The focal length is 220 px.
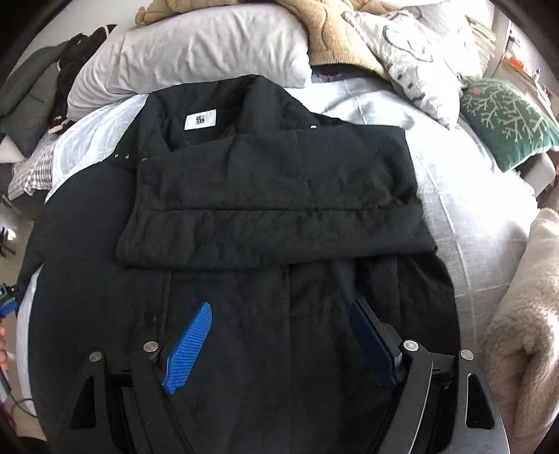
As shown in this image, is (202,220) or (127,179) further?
(127,179)

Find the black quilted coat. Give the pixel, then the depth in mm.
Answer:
(266, 196), 213 mm

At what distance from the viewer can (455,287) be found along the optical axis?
0.555 feet

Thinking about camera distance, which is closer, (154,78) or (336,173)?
(336,173)

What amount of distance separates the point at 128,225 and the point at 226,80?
28.9 centimetres

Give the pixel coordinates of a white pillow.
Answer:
[196,49]

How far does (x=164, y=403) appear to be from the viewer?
4.4cm

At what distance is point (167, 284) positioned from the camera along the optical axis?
19.2cm

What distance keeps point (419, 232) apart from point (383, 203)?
0.158 feet

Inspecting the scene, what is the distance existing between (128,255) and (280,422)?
0.23 meters

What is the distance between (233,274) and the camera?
0.636 ft

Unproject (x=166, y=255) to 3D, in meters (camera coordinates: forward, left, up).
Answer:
(0.190, 0.112, -0.012)

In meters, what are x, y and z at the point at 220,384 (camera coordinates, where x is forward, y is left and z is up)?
(0.152, 0.053, -0.123)

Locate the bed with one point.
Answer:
(465, 196)

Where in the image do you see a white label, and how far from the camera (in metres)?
[200, 119], 0.292 metres

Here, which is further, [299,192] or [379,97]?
[379,97]

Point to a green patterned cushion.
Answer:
(507,122)

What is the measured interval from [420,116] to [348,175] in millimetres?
313

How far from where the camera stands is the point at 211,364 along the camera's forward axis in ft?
0.52

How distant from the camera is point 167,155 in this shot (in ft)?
0.77

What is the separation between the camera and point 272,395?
15.0cm

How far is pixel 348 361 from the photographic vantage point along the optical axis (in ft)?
0.52

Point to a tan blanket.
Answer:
(335, 38)
